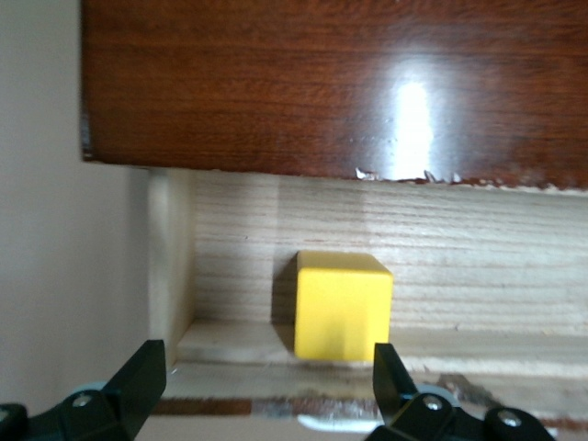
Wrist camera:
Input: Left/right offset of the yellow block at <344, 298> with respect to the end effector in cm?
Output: 3.6 centimeters right
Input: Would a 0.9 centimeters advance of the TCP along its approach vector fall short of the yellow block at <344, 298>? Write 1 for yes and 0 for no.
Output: 1
